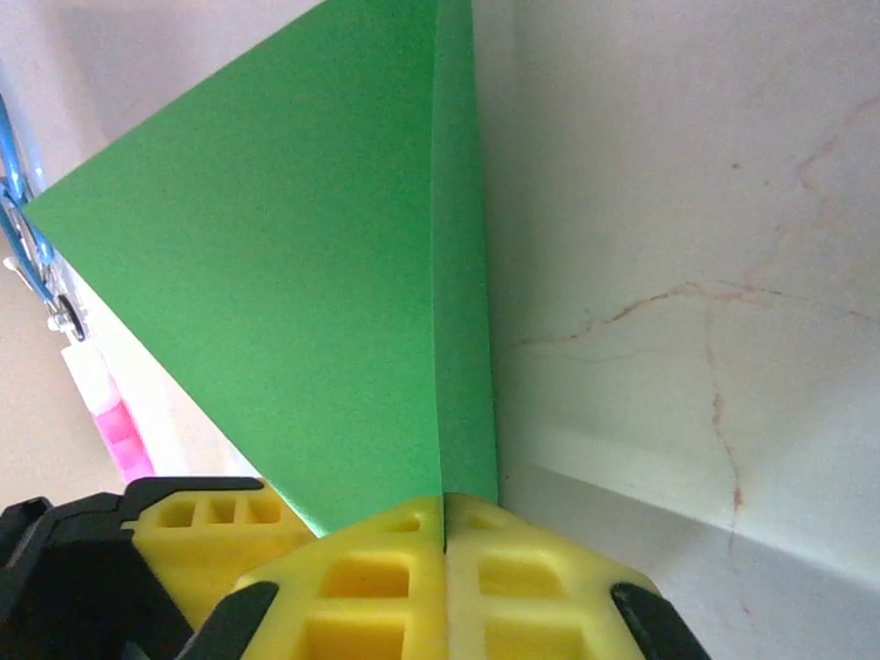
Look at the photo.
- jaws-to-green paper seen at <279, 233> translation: left 3.5 cm / up 3.9 cm / forward 4.2 cm
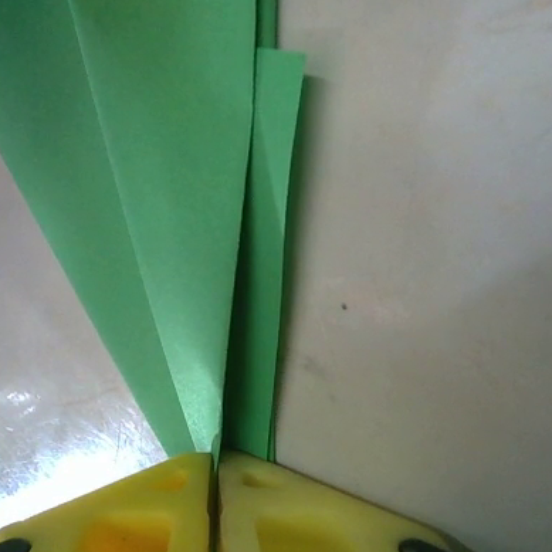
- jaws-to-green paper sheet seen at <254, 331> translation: right 0.5 cm / up 3.0 cm / back 0.0 cm
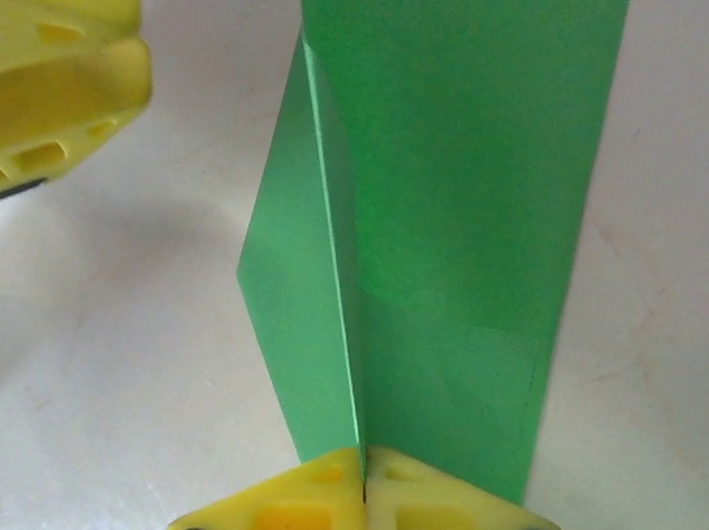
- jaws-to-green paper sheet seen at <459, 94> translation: right 2.3 cm / up 5.9 cm / forward 6.6 cm
